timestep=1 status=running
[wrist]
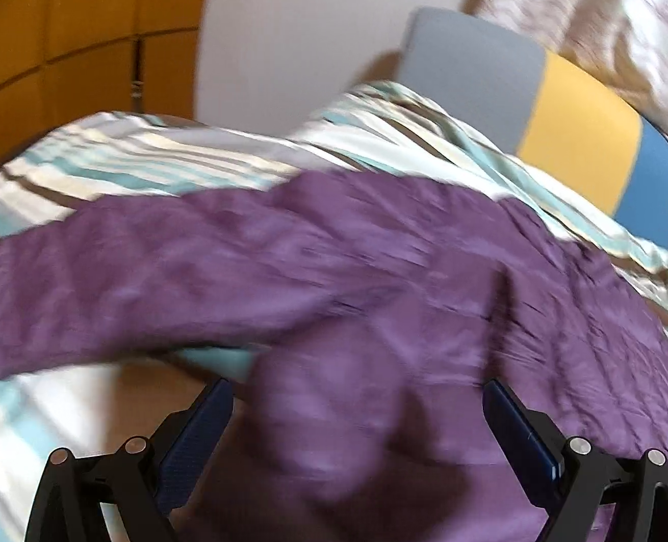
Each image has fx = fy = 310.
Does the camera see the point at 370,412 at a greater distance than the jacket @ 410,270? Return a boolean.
False

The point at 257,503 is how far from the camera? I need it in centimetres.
9.8

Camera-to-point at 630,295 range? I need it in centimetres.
24.7

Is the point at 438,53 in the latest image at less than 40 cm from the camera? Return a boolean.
False

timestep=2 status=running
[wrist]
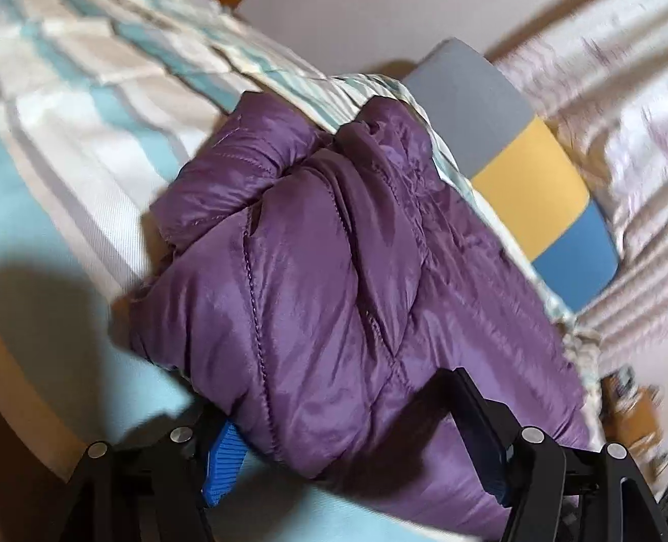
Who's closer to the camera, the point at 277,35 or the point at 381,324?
point at 381,324

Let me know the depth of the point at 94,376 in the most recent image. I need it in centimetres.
7.7

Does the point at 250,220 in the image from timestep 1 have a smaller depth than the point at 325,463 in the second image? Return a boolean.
False

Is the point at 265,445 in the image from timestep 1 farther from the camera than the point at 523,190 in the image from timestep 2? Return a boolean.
False

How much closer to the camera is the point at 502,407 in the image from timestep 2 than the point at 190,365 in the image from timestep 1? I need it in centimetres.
6.5

